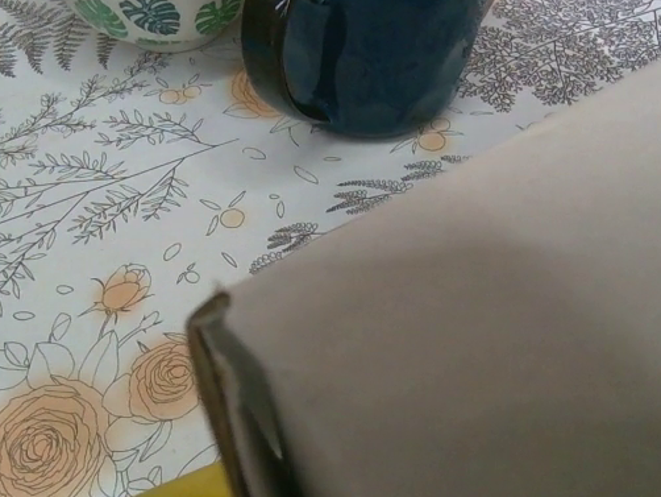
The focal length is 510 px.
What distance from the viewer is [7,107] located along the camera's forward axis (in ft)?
0.763

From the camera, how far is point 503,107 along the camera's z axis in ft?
0.755

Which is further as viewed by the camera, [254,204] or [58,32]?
[58,32]

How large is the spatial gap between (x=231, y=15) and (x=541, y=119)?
0.144m

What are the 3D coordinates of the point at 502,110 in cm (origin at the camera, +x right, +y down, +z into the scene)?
(7.6, -6.1, 23.0)

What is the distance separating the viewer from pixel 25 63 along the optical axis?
249mm

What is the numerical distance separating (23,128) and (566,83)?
9.66 inches

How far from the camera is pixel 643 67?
9.47 inches

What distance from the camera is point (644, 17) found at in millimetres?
266

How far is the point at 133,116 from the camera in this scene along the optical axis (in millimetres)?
228

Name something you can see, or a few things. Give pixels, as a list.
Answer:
- box [518,350]

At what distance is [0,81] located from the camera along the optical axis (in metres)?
0.242

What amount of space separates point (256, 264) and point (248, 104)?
8.4 centimetres

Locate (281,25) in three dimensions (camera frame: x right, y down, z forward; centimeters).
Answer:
(-1.4, -6.2, 14.6)

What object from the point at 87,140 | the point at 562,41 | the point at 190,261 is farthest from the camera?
the point at 562,41

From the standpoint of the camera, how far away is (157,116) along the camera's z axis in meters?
0.228

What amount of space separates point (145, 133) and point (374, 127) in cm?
9.9

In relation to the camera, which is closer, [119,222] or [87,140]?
[119,222]
